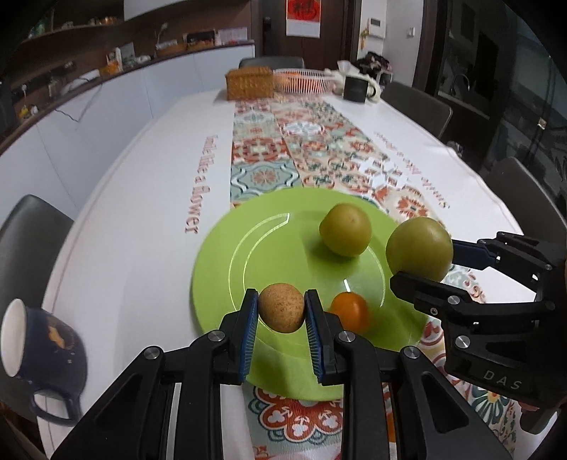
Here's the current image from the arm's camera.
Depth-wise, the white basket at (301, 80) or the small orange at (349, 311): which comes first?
small orange

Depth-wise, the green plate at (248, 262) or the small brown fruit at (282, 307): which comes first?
small brown fruit

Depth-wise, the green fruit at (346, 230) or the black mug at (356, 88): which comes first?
green fruit

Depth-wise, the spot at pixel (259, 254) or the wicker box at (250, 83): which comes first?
spot at pixel (259, 254)

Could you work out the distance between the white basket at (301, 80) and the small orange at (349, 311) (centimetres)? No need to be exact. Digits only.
76

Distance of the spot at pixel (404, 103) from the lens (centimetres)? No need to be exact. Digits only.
60

